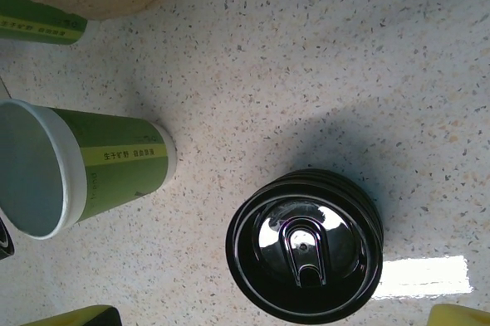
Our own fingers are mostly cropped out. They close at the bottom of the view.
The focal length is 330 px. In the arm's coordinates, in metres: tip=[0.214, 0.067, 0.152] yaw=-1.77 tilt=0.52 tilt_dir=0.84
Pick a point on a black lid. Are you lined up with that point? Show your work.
Black lid: pixel (303, 245)
Going straight down, the gripper lands at: (349, 229)
Gap right in the picture ~ -0.028 m
Gap up in the picture ~ -0.016 m
Picture right, in the arm's axes = (cos(yaw), sin(yaw)) = (cos(-1.77), sin(-1.77)) = (-0.198, -0.980)
Picture up, in the arm's axes = (-sin(yaw), cos(yaw)) = (0.980, -0.198)
Move = gap right * picture right + gap up * picture up = -0.028 * (-0.198, -0.980) + (-0.016) * (0.980, -0.198) = (-0.010, 0.031) m
Target = tip + move = (0.214, 0.067) + (-0.010, 0.031) = (0.204, 0.098) m
Distance to move = sqrt((-0.010)**2 + 0.031**2) = 0.033 m
Lined up (within 0.02 m)? 0.033 >= 0.02, so no
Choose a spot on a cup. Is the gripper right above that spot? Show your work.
Cup: pixel (72, 165)
Going straight down, the gripper lands at: (349, 229)
Gap right in the picture ~ -0.148 m
Gap up in the picture ~ 0.035 m
Picture right, in the arm's axes = (cos(yaw), sin(yaw)) = (cos(-1.77), sin(-1.77)) = (-0.198, -0.980)
Picture up, in the arm's axes = (-sin(yaw), cos(yaw)) = (0.980, -0.198)
Move = gap right * picture right + gap up * picture up = -0.148 * (-0.198, -0.980) + 0.035 * (0.980, -0.198) = (0.064, 0.138) m
Target = tip + move = (0.214, 0.067) + (0.064, 0.138) = (0.278, 0.205) m
Distance to move = sqrt(0.064**2 + 0.138**2) = 0.152 m
Lined up (within 0.02 m)? 0.152 >= 0.02, so no
